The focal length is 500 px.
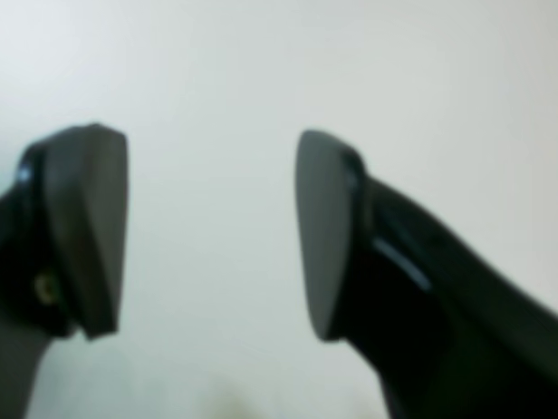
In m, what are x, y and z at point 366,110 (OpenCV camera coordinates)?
(0.036, -0.043, 0.220)

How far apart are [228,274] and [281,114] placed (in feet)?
0.231

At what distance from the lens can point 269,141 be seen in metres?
0.208

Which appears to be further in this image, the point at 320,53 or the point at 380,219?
the point at 320,53

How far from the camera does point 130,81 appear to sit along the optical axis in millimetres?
199

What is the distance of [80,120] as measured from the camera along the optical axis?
0.628 ft

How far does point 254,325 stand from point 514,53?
171 millimetres

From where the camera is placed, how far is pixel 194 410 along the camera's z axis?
0.181 m

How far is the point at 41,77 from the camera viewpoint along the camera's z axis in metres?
0.191

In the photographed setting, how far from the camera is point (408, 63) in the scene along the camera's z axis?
9.01 inches

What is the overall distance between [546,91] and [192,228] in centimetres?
17.2

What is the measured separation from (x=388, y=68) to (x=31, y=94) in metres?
0.153

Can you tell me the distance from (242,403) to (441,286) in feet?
0.442

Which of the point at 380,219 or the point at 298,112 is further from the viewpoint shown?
the point at 298,112

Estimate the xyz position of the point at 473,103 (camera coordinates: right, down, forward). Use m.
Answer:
(0.084, -0.047, 0.232)

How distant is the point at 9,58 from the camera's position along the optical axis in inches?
7.45

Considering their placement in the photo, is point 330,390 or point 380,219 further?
point 330,390

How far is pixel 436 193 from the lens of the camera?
218mm

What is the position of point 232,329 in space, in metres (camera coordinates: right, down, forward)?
(-0.019, 0.046, 0.190)

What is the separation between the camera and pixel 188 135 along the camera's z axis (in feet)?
0.658

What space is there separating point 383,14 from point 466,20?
0.039 meters
